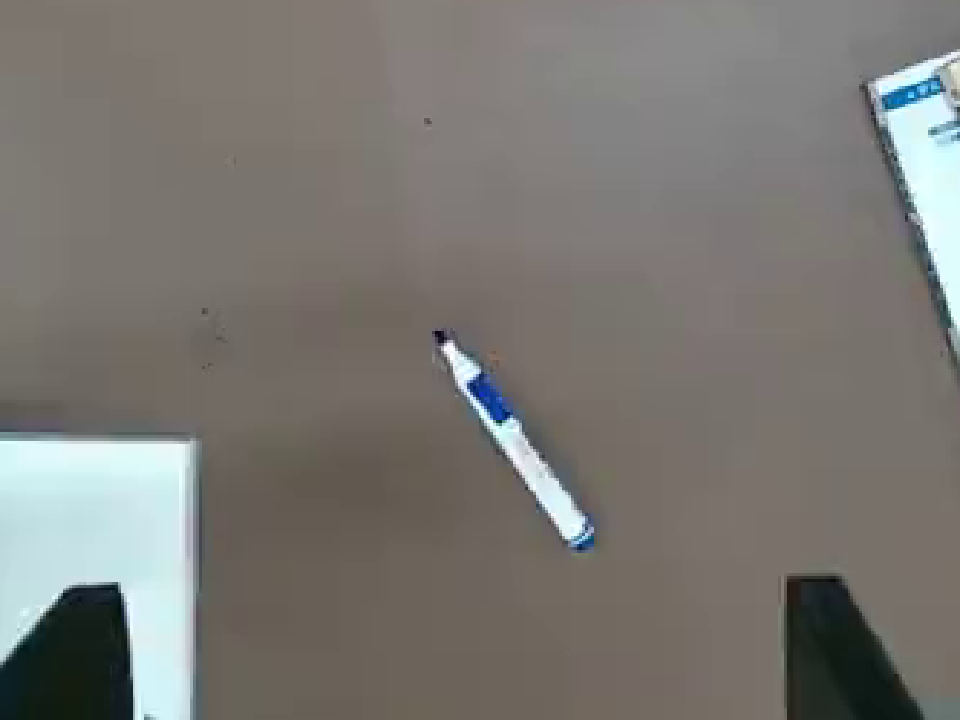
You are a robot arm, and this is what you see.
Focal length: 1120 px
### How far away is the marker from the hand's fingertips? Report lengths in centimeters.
43.3 cm

